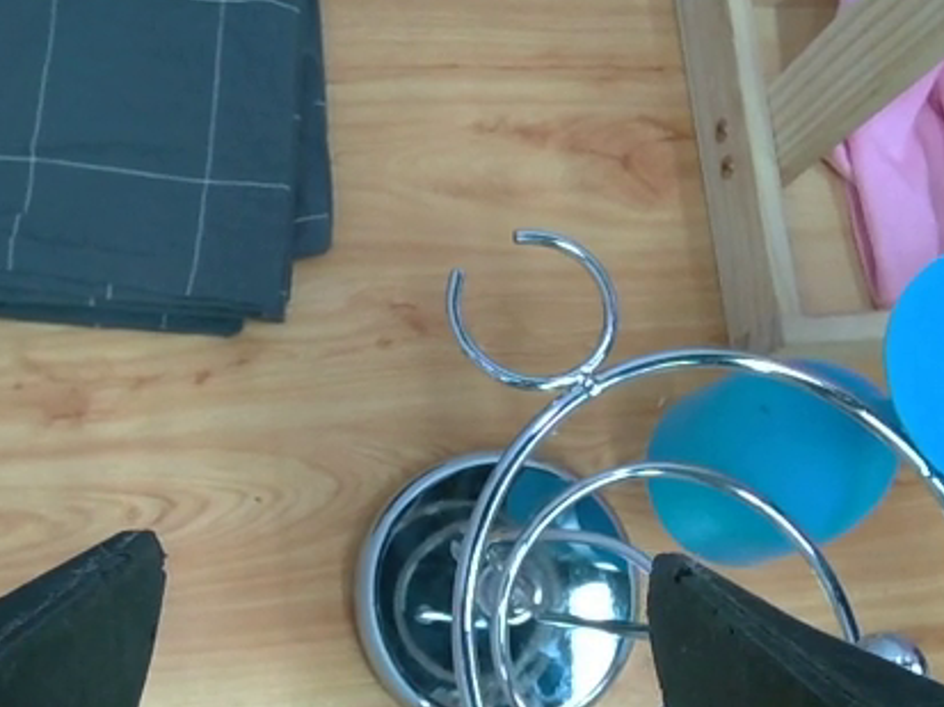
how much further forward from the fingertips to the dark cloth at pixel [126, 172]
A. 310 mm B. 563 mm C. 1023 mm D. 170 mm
A

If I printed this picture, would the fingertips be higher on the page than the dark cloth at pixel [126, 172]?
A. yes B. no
B

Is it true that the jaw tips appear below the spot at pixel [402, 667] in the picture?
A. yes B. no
B

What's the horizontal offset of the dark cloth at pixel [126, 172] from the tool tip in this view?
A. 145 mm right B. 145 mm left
B

